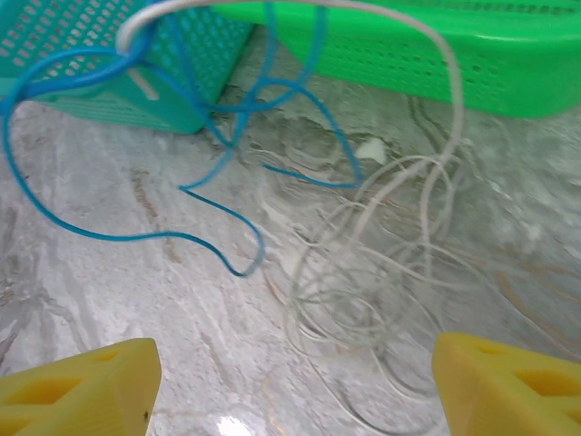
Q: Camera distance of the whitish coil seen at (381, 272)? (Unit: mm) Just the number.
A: 204
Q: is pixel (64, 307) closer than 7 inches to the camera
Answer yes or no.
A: no
